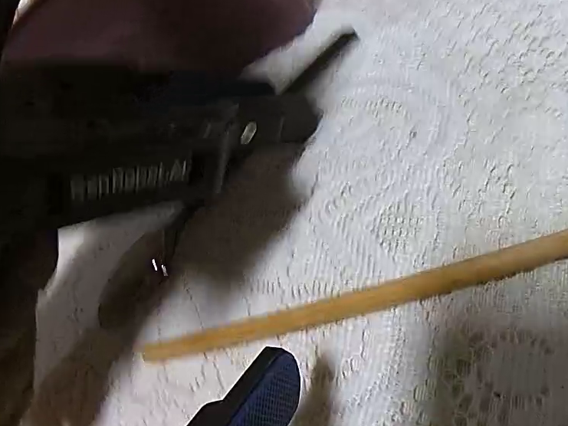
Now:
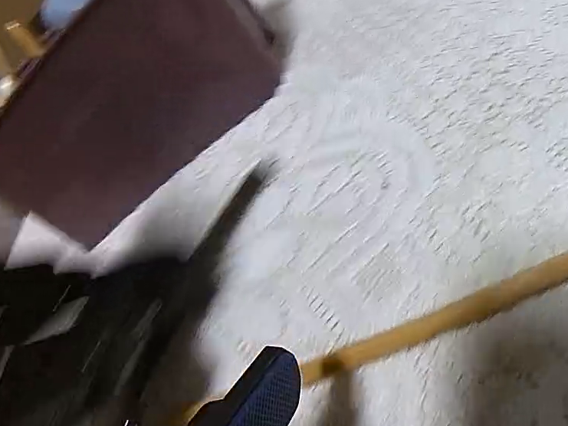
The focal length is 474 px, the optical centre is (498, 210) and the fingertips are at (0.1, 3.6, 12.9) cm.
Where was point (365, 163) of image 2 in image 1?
[392, 110]
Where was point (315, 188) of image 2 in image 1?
[338, 129]
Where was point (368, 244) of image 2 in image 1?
[388, 190]
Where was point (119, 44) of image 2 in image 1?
out of view
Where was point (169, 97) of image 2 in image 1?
[196, 23]
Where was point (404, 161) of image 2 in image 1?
[434, 113]
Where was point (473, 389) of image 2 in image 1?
[485, 349]
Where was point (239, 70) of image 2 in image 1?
[271, 5]
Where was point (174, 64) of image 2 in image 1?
out of view
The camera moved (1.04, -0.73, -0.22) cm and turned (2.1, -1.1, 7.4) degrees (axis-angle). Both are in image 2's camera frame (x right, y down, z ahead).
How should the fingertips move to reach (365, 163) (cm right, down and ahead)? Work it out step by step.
Same point in image 1: (392, 110)
Lens distortion: small
Corrected for the turn = (392, 110) rotated by (-2.1, 1.1, -7.4) degrees = (391, 142)
Disparity in x = 391 - 365 = 26 px
Pixels from centre = 391 - 498 = -107 px
Depth = (focal length · move right - pixels from centre · move ahead) / disparity = (474 · 1.04 - (-107) · (-0.22)) / 26 = (492.96 - 23.54) / 26 = 469.42 / 26 = 18.1 cm
Right of the camera ≈ -5.3 cm
Down from the camera ≈ -1.9 cm
Offset = (right, down, depth) - fingertips = (-5.3, -1.9, 18.1) - (0.1, 3.6, 12.9) = (-5.4, -5.5, 5.2) cm
Between the fingers? no
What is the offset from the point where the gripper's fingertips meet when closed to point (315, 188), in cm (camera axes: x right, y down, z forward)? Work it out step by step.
Same point in image 1: (338, 129)
Lens distortion: small
Corrected for the turn = (338, 129) rotated by (-2.1, 1.1, -7.4) degrees = (341, 168)
Disparity in x = 341 - 315 = 26 px
Pixels from centre = 341 - 498 = -157 px
Depth = (focal length · move right - pixels from centre · move ahead) / disparity = (474 · 1.04 - (-157) · (-0.22)) / 26 = (492.96 - 34.54) / 26 = 458.42 / 26 = 17.6 cm
Right of the camera ≈ -7.2 cm
Down from the camera ≈ -0.9 cm
Offset = (right, down, depth) - fingertips = (-7.2, -0.9, 17.6) - (0.1, 3.6, 12.9) = (-7.3, -4.5, 4.7) cm
Between the fingers? no
